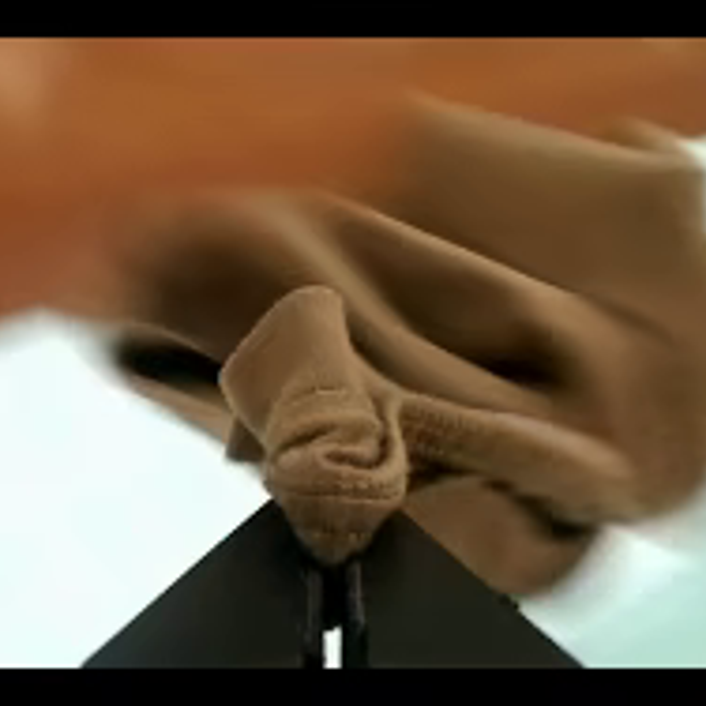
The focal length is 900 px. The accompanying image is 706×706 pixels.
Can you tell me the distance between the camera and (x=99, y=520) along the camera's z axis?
0.632 metres

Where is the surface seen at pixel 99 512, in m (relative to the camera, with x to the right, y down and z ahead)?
(-0.179, 0.113, 0.633)

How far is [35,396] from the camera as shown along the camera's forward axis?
654 mm

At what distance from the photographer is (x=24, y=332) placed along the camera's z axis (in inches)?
26.84

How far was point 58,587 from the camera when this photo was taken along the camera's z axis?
601 millimetres

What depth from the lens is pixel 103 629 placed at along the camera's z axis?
0.586m

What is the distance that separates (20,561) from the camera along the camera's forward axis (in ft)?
1.967

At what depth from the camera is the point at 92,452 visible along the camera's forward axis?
0.647 m

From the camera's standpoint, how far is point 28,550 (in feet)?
1.978

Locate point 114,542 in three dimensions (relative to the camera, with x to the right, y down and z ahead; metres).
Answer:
(-0.167, 0.133, 0.628)

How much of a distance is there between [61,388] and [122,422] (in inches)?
1.99

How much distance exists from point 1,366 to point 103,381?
0.073 metres

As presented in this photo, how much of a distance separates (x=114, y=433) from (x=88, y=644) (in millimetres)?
153

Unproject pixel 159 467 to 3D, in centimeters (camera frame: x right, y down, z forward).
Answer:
(-14.2, 8.4, 65.9)

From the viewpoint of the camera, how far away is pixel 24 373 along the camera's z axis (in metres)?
0.660
